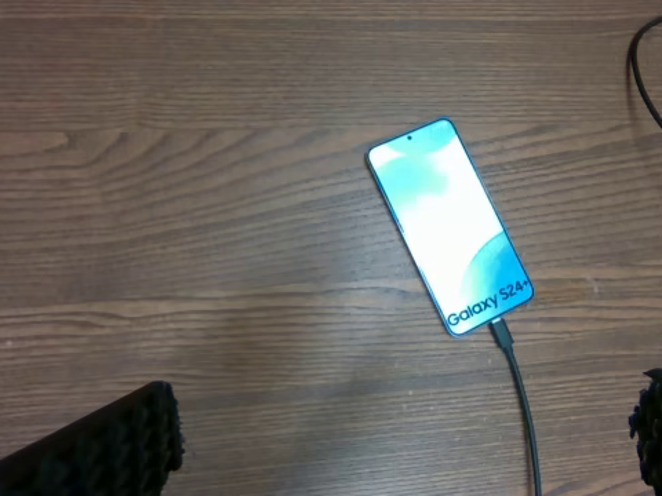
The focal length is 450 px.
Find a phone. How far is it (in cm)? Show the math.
Pixel: (447, 221)
Endpoints: (406, 132), (494, 318)
Apparent span = √((494 − 406)² + (318 − 132)²) = 206 px
Real span ≈ 15.7 cm
Distance = focal length × real span / apparent span = 450 × 15.7 / 206 = 34.3 cm
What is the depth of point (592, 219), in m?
0.369
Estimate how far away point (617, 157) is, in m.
0.380
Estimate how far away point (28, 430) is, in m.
0.293
